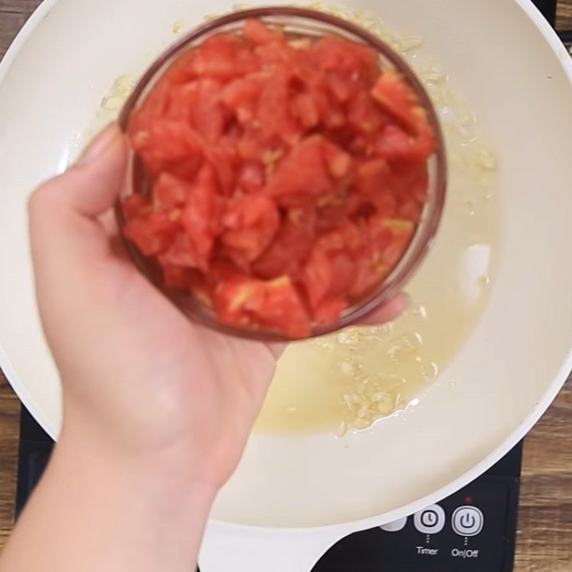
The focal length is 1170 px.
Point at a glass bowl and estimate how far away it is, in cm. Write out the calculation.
Location: (301, 29)
Edges: (235, 12), (355, 321)
Size in pixels = sqrt((355 - 235)^2 + (321 - 12)^2) = 331 px
True size ≈ 11.5 cm
Depth = focal length * true size / size in pixels = 1170 * 11.5 / 331 = 40.6 cm
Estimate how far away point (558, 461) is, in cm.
51.7
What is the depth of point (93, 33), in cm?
51.2
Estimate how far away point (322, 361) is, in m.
0.521
